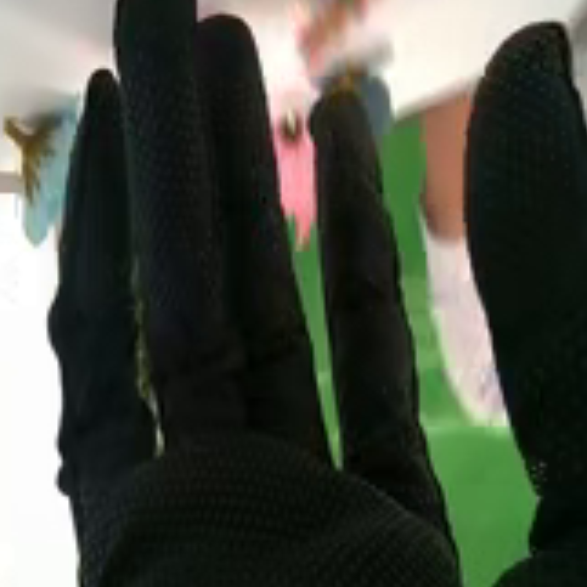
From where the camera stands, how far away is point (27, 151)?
161mm

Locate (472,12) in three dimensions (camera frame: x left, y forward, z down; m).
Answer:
(-0.092, 0.218, -0.082)

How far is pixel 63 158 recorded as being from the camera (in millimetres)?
161

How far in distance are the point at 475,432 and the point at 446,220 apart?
2.457ft

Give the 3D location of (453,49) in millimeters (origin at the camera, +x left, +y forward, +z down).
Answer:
(-98, 258, -85)

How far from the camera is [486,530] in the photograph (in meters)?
1.29

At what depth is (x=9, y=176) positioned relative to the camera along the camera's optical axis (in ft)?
0.67

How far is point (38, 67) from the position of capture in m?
0.13

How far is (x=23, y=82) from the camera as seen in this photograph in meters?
0.14

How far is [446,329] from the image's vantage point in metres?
0.74

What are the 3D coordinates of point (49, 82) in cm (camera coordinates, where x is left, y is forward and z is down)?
(9.2, 14.5, -4.5)

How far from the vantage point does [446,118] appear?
0.63 metres

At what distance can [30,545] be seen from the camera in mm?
2296
